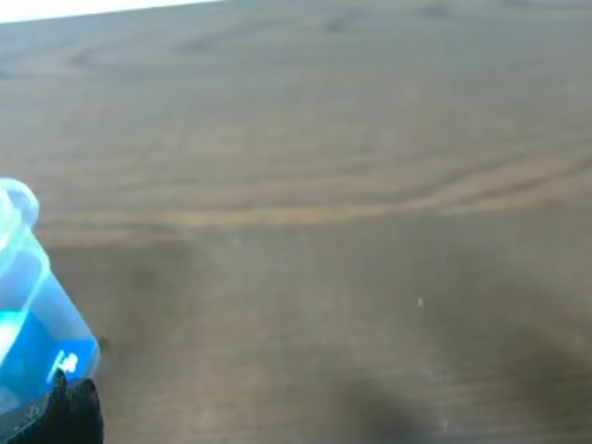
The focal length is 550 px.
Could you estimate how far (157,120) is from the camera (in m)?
0.43

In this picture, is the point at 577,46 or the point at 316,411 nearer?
the point at 316,411

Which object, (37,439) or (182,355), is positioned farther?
(182,355)

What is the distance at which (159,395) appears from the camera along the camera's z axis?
261 mm

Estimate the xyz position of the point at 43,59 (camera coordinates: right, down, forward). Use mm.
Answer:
(-227, -148, 534)

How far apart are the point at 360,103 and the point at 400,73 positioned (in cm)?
5.1

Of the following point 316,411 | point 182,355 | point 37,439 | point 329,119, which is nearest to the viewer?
point 37,439

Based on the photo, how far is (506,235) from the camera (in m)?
0.29

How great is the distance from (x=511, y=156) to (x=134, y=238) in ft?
0.78

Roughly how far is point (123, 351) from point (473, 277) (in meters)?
0.18

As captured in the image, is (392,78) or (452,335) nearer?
(452,335)

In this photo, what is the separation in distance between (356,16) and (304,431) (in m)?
0.40

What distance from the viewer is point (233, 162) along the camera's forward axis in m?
0.38

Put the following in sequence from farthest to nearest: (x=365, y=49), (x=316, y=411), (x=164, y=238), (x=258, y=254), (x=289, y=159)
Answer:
(x=365, y=49)
(x=289, y=159)
(x=164, y=238)
(x=258, y=254)
(x=316, y=411)

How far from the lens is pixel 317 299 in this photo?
28.4 cm

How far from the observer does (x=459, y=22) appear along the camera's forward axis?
18.59 inches

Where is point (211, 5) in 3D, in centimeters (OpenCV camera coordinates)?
(-8.2, -21.7, 56.9)

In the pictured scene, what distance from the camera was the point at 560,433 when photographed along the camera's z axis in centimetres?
21.2

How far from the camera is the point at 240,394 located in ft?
0.83

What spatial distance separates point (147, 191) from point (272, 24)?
23.3cm

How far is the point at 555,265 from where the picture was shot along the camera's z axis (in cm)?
27.1

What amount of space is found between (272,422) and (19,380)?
0.363ft

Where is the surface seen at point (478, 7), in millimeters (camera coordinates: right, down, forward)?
(169, -198, 488)
